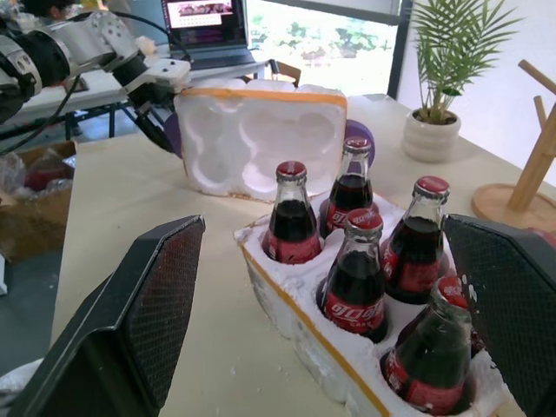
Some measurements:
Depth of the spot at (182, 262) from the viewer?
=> 8.3 cm
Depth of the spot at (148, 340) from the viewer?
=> 6.4 cm
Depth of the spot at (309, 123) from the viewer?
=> 48.8 cm
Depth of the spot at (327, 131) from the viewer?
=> 49.0 cm
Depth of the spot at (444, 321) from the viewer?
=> 20.2 cm
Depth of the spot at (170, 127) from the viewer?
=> 54.1 cm
